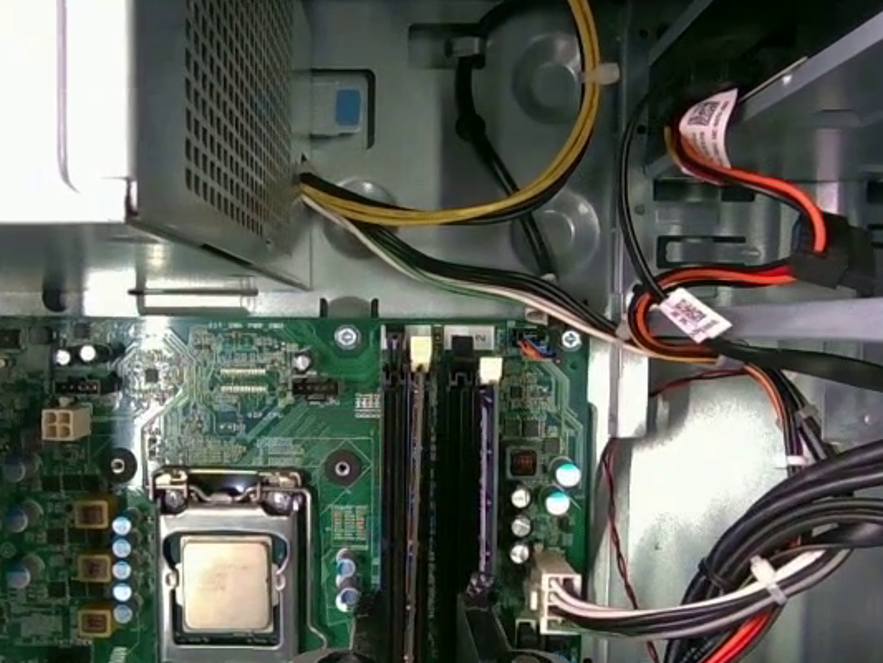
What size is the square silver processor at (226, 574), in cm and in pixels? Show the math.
Real size ≈ 3.2 cm
Edge pixels: (226, 537), (226, 632)
Size in the image = 632 − 537 = 95 px
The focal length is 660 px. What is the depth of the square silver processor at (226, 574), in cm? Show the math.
Distance from the camera = focal length × real size / size in the image = 660 × 3.2 / 95 = 22.2 cm
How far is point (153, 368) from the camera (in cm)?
21.6
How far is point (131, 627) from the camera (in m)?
0.220
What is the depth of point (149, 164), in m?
0.078
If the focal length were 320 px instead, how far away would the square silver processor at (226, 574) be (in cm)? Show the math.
Distance from the camera = focal length × real size / size in the image = 320 × 3.2 / 95 = 10.8 cm
